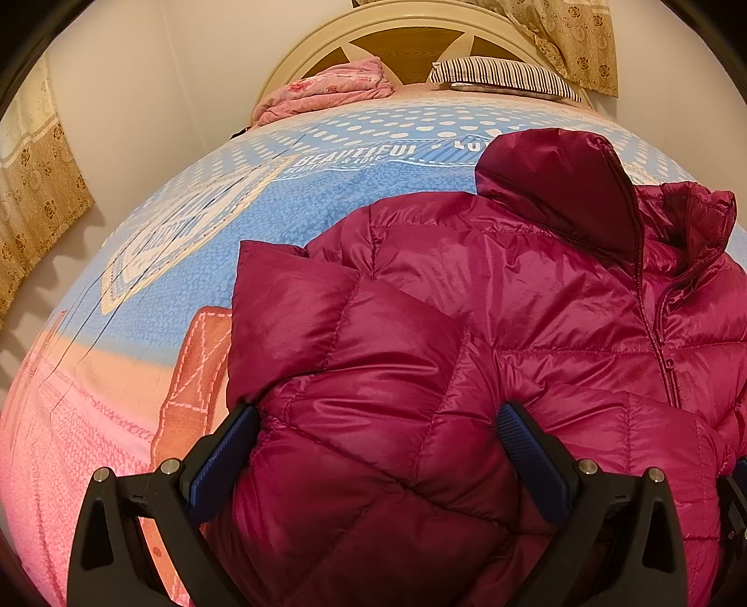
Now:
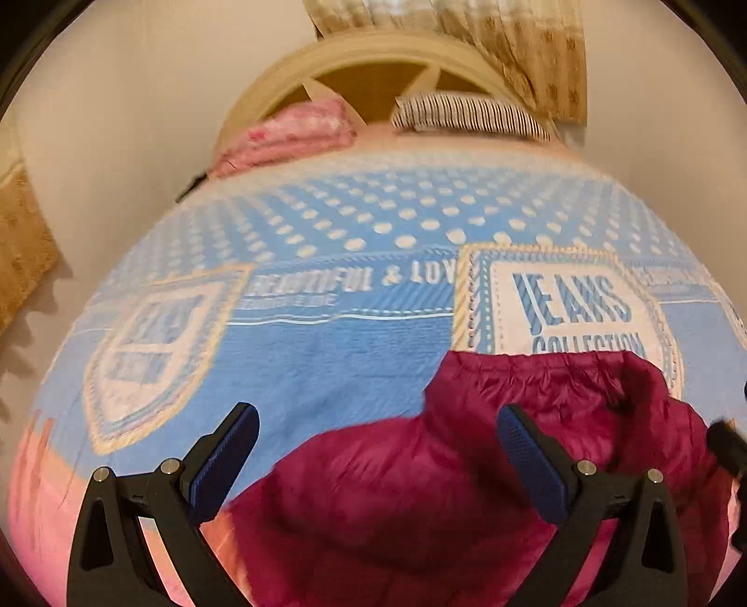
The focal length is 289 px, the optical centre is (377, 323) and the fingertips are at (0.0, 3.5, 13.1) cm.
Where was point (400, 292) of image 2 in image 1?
[444, 153]
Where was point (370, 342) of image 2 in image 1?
[418, 173]
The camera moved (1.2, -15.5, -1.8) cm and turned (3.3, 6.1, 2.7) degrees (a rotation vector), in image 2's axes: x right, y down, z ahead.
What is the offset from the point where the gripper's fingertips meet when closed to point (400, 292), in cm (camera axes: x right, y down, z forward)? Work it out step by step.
Same point in image 1: (444, 153)
Lens distortion: too large to triangulate
Estimated depth ~ 33.6 cm
Right of the camera = (x - centre x) * depth / focal length = (400 - 377) * 33.6 / 289 = 2.7 cm
Down from the camera = (y - centre y) * depth / focal length = (292 - 323) * 33.6 / 289 = -3.6 cm
Offset = (right, down, depth) - fingertips = (2.7, -3.6, 33.6) - (0.0, 3.5, 13.1) = (2.7, -7.1, 20.5) cm
If I closed now, would that point be between the fingertips? no
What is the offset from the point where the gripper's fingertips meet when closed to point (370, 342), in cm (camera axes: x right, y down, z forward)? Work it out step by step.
Same point in image 1: (418, 173)
Lens distortion: too large to triangulate
Estimated depth ~ 29.0 cm
Right of the camera = (x - centre x) * depth / focal length = (370 - 377) * 29.0 / 289 = -0.7 cm
Down from the camera = (y - centre y) * depth / focal length = (342 - 323) * 29.0 / 289 = 1.9 cm
Offset = (right, down, depth) - fingertips = (-0.7, 1.9, 29.0) - (0.0, 3.5, 13.1) = (-0.7, -1.6, 15.9) cm
If I closed now, would that point be between the fingertips? no
